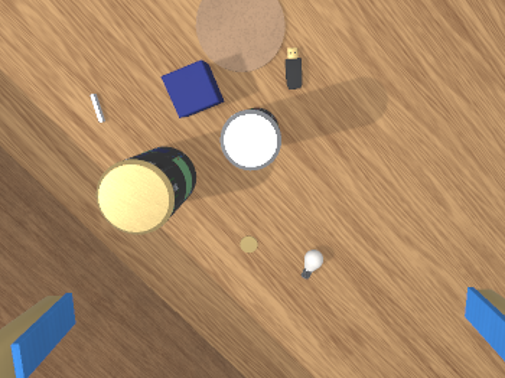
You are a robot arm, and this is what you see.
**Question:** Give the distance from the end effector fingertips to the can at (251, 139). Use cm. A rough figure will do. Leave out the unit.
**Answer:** 22

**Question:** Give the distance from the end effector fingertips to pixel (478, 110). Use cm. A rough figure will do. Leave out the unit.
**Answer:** 43

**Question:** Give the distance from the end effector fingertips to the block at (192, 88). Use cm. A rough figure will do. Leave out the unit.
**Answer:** 32

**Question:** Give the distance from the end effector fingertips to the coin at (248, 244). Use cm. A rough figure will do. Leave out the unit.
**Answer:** 37

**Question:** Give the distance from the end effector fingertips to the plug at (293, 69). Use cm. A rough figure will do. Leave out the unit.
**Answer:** 35

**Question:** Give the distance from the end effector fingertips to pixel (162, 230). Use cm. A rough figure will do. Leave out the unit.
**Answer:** 39

